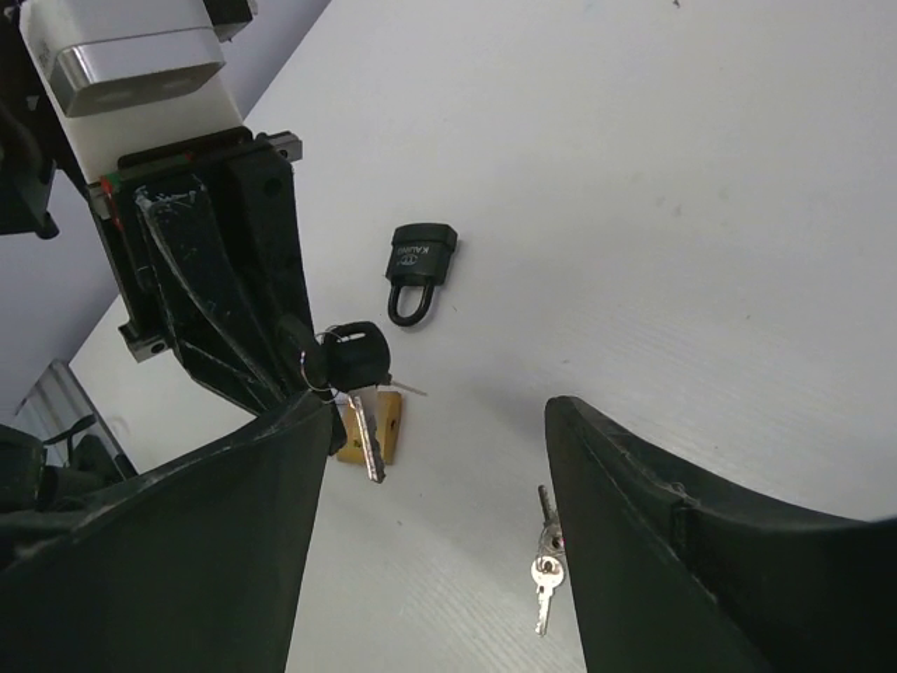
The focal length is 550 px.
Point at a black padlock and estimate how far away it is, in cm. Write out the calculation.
Pixel: (422, 246)
Edges: (407, 326), (428, 222)
Span in the image = √((428 - 407)² + (326 - 222)²) = 106 px
Real span ≈ 8.8 cm
Depth = focal length × real span / span in the image = 550 × 8.8 / 106 = 45.7 cm
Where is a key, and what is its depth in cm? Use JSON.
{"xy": [547, 567], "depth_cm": 33.0}
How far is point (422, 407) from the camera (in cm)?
42.2
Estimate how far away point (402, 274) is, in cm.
45.7
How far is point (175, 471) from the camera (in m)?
0.085
